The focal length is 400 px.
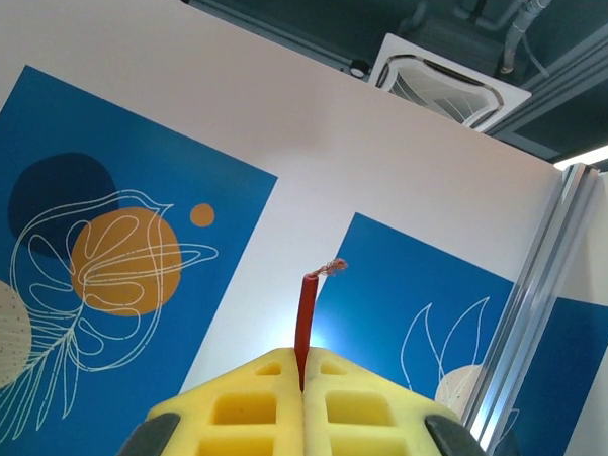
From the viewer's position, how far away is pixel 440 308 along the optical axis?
0.57 metres

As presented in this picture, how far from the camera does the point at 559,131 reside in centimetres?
317.0

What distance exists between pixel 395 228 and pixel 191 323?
322 mm

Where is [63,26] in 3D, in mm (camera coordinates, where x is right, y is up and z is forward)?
(-363, 303, 587)

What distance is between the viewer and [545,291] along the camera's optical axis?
0.55 metres

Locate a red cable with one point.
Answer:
(304, 320)

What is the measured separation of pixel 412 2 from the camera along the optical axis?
249.4 centimetres

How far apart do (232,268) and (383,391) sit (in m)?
0.51

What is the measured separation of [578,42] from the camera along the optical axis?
86.31 inches

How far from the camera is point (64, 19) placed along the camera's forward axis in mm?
587

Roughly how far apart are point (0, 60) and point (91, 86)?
142 millimetres

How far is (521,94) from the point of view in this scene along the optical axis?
2.39 metres

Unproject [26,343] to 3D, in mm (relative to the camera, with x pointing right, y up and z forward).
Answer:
(-395, -164, 553)

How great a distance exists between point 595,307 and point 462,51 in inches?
92.89

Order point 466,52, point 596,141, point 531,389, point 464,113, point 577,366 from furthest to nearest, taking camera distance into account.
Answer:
1. point 596,141
2. point 464,113
3. point 466,52
4. point 531,389
5. point 577,366

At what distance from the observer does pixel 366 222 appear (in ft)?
1.90

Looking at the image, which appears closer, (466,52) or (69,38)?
(69,38)

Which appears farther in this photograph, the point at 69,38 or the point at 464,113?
the point at 464,113
